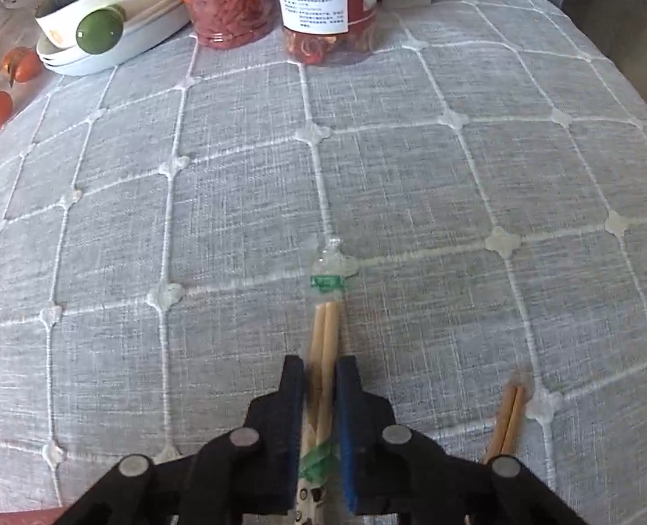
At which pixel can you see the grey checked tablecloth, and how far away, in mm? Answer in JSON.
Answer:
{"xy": [451, 204], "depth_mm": 147}

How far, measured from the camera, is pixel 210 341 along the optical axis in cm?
13.2

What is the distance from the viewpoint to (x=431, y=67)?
183mm

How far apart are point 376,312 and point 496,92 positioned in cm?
14.8

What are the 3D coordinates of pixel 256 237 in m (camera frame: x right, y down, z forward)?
(-0.028, -0.010, 0.148)

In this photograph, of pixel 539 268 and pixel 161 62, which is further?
pixel 161 62

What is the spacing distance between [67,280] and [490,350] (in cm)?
19.7

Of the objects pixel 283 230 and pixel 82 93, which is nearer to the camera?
pixel 283 230

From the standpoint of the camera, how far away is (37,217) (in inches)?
6.60

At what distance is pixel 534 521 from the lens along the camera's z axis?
4.8cm

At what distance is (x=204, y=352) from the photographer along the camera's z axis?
0.429 ft

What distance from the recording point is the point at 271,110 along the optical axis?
0.583 ft

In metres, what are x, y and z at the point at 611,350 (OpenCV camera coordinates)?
(0.124, 0.036, 0.113)

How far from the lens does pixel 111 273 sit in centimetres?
14.8

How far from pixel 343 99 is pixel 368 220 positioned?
0.076 metres

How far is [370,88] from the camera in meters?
0.179

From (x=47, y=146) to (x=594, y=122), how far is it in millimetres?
368

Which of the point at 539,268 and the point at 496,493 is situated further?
the point at 539,268
